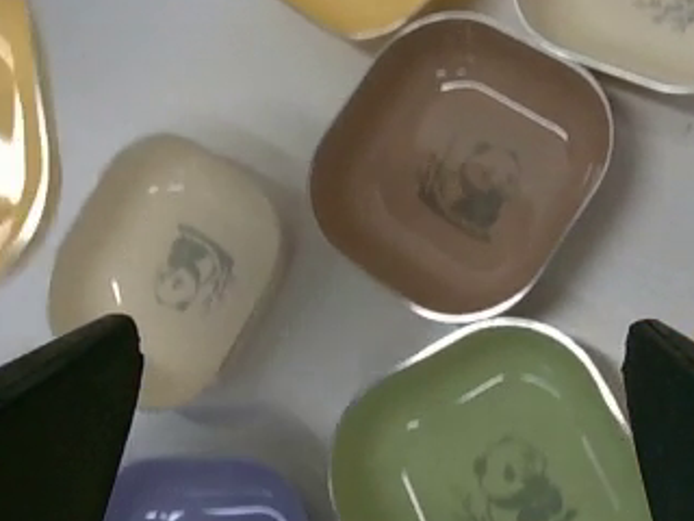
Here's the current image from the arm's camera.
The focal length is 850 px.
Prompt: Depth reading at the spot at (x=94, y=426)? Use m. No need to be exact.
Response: 0.13 meters.

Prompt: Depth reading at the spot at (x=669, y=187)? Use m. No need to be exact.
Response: 0.41 meters.

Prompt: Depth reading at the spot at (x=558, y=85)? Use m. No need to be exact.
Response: 0.42 meters.

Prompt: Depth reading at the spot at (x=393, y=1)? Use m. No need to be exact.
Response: 0.49 meters.

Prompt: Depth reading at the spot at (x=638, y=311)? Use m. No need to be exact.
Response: 0.40 meters.

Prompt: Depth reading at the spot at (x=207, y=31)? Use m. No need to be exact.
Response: 0.55 meters.

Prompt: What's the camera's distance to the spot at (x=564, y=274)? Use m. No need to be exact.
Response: 0.42 meters.

